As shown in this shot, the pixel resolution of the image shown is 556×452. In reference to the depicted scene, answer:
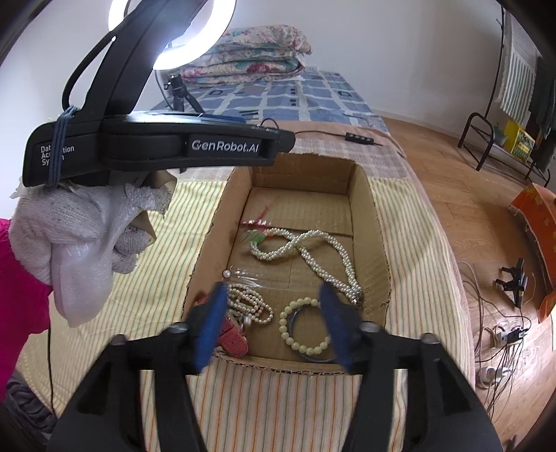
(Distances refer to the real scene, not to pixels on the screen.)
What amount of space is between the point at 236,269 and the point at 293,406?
0.168 meters

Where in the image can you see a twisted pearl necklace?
(313, 256)

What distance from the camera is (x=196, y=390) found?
164 millimetres

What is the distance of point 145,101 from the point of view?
0.771m

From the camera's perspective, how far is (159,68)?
26.7 cm

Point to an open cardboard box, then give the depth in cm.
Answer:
(372, 223), 22.0 cm

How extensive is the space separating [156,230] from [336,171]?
0.925ft

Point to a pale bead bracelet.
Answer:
(301, 325)

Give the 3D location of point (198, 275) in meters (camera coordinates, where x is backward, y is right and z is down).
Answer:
(-0.188, -0.070, 0.042)

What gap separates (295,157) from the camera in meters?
0.289

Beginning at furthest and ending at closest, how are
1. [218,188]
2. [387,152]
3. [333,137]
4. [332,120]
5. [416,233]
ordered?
[332,120] > [333,137] > [387,152] > [218,188] > [416,233]

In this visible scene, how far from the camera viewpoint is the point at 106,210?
0.284 ft

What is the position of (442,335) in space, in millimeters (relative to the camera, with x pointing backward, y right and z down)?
(-176, 205, 126)

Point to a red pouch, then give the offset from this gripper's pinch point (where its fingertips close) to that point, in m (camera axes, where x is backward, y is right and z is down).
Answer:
[233,339], offset (-0.025, -0.034, 0.050)

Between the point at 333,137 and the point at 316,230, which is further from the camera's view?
the point at 333,137

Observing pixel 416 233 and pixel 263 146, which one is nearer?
pixel 263 146

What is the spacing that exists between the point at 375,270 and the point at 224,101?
79.8 cm

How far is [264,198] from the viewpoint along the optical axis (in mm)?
314

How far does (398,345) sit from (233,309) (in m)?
0.177

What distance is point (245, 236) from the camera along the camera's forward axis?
275mm

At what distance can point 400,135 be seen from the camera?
3.788ft
